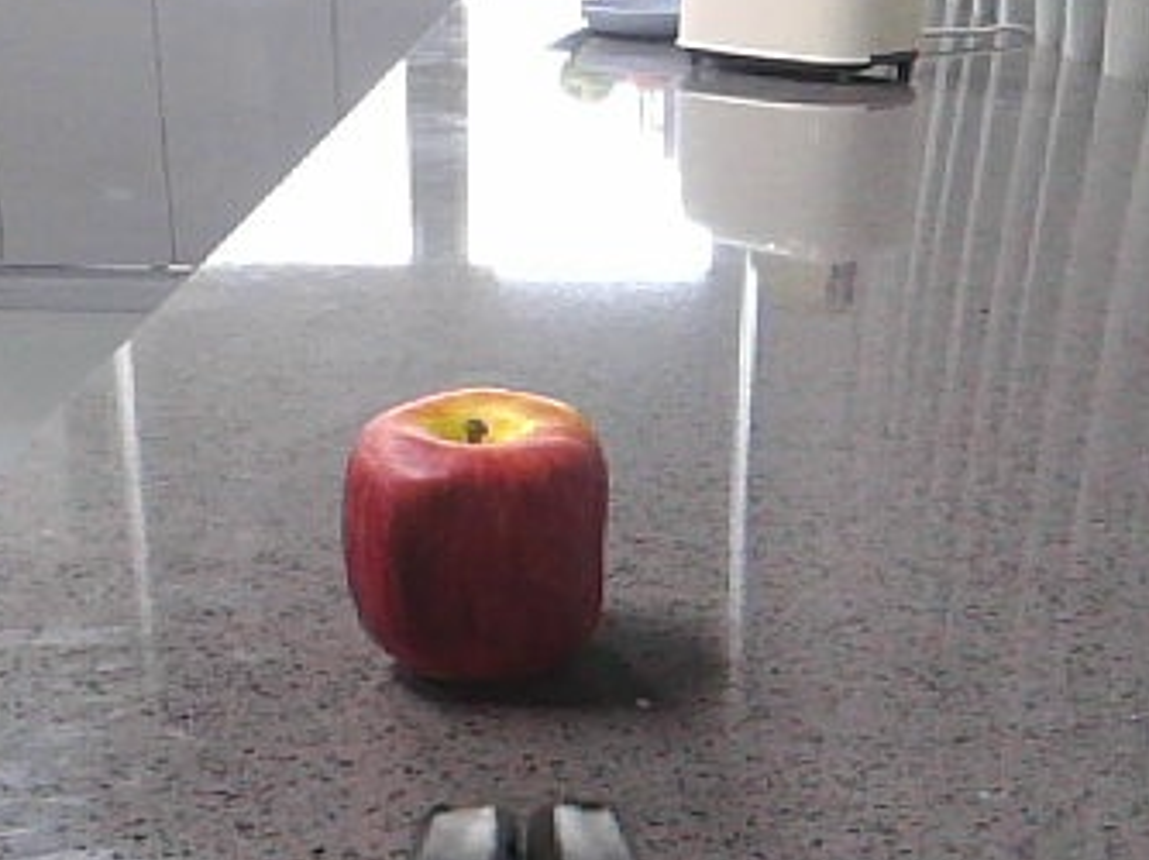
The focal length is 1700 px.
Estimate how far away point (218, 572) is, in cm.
50.2
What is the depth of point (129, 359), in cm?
72.6
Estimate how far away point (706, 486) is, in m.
0.57
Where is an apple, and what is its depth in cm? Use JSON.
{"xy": [476, 490], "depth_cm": 39.9}
